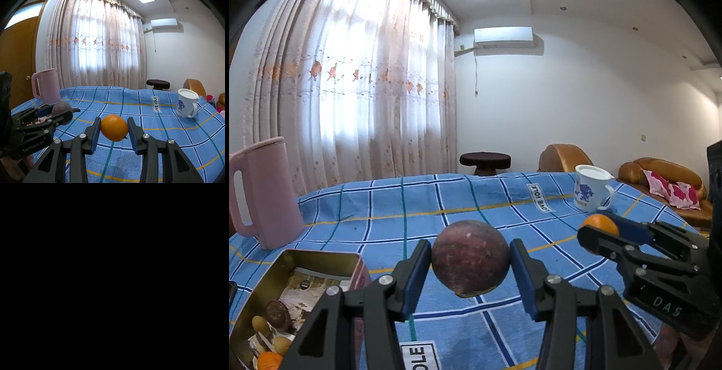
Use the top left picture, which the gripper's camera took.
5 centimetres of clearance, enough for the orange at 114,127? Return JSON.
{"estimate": true}
